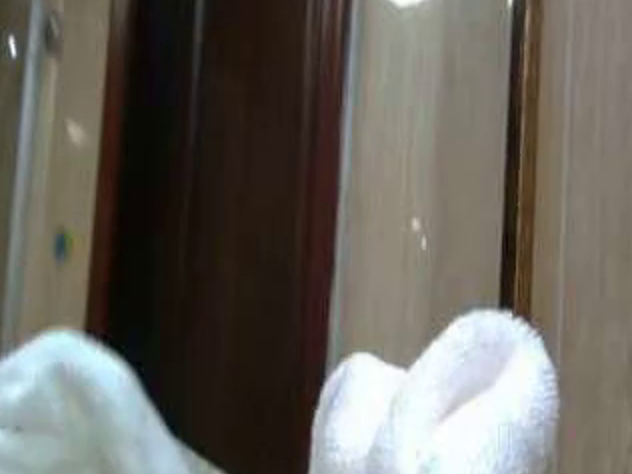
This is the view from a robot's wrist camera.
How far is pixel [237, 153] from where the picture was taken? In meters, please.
Roughly 1.415 m.
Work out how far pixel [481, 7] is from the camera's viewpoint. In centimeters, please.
Roughly 87.0 cm.
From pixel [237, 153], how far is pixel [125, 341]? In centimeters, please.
Roughly 46.3 cm.
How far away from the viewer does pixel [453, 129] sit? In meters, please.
Roughly 0.871 m.
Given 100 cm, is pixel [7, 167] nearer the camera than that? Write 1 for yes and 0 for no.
0
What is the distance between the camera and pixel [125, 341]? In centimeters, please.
Roughly 159.1 cm.
